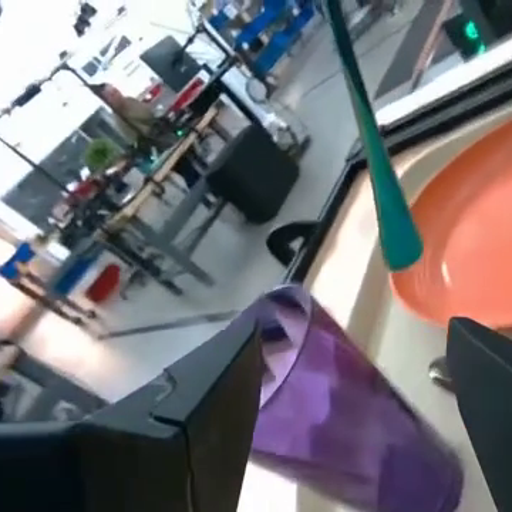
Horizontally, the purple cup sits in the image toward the right.
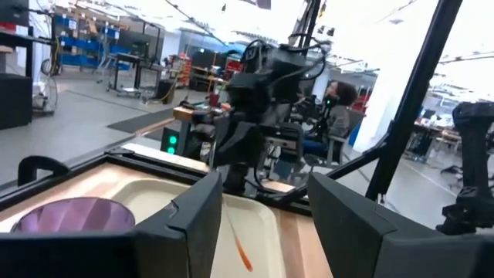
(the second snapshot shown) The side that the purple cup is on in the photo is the left.
